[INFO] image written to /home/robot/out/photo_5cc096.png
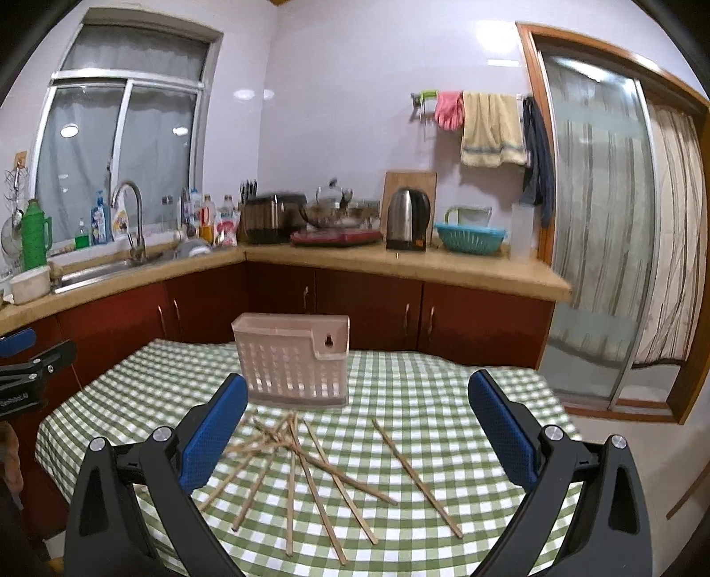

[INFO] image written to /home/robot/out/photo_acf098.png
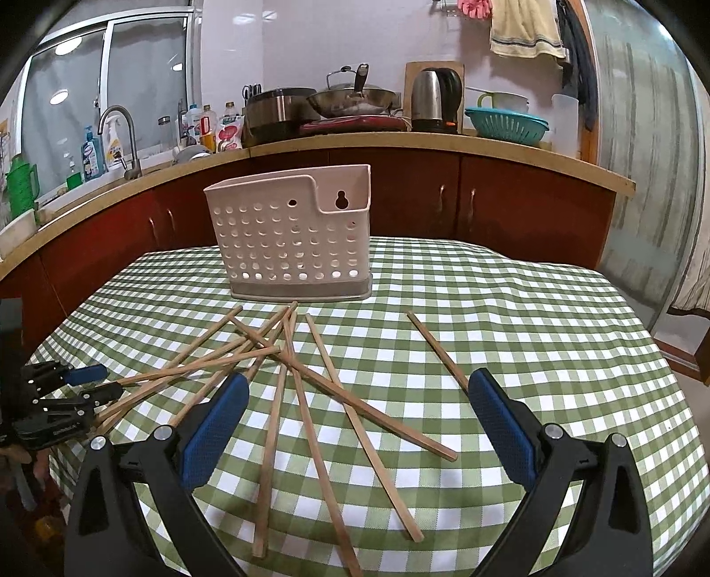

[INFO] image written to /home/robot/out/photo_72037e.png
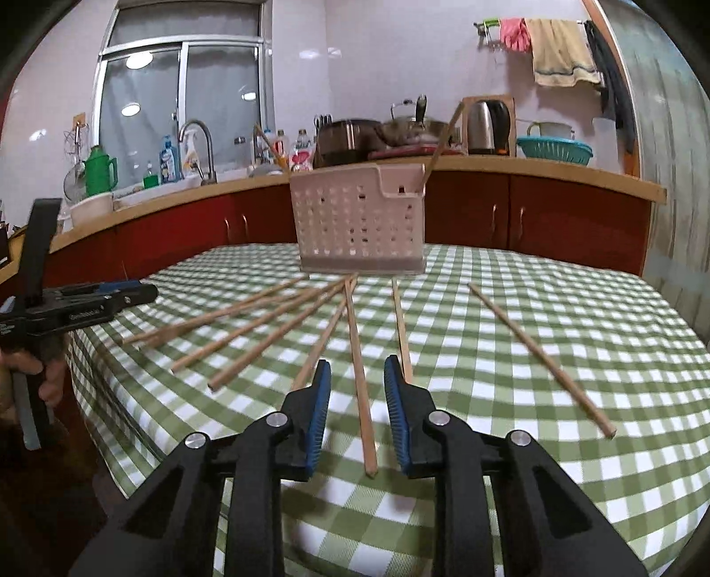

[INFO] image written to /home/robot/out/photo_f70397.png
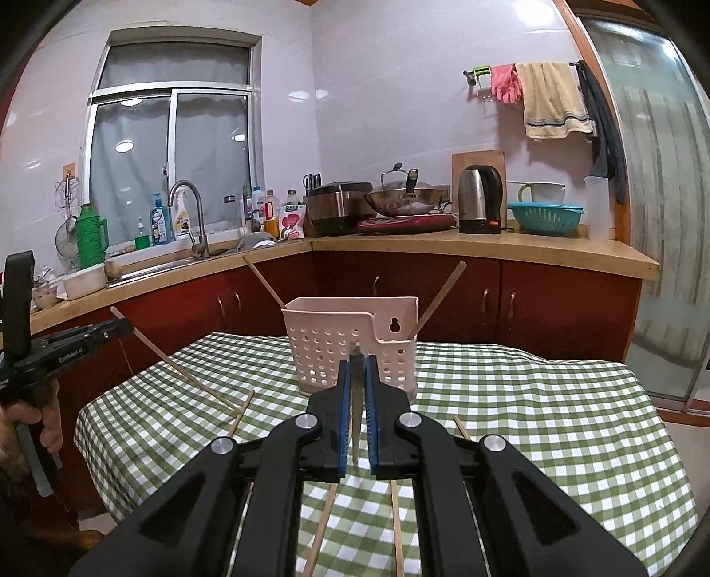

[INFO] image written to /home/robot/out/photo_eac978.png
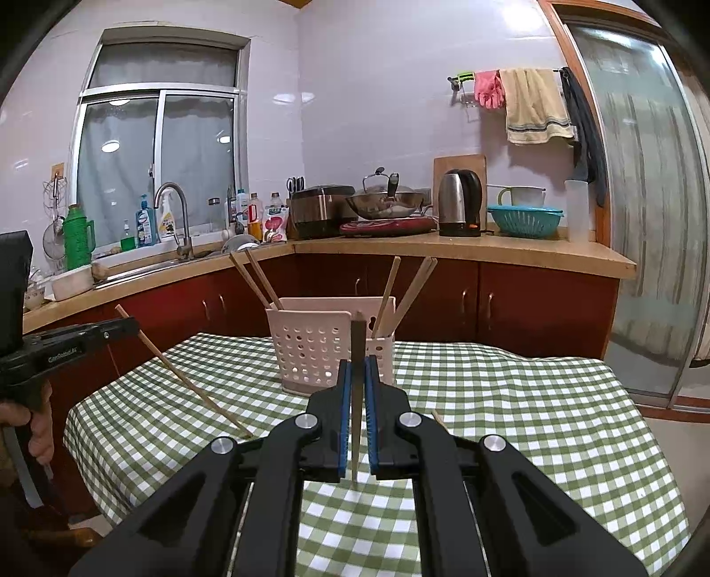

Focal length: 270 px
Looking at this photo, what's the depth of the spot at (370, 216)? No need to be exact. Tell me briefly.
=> Estimated at 1.04 m.
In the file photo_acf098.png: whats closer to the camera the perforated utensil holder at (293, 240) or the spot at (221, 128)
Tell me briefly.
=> I'd say the perforated utensil holder at (293, 240).
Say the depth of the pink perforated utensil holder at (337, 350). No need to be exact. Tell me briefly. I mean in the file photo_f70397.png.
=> 0.36 m, roughly.
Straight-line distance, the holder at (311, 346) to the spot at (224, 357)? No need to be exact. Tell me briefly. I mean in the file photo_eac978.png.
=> About 0.30 m apart.
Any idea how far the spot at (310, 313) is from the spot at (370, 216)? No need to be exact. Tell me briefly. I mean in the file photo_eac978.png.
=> 0.77 m or so.
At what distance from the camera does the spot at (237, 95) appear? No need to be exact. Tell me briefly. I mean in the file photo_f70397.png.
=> Roughly 1.29 m.
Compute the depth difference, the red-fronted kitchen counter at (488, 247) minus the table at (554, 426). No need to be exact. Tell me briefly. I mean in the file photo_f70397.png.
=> Depth difference is 0.33 m.
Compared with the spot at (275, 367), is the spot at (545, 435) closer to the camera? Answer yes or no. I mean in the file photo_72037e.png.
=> yes
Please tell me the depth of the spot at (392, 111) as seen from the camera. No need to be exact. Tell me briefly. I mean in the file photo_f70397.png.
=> About 1.22 m from the camera.
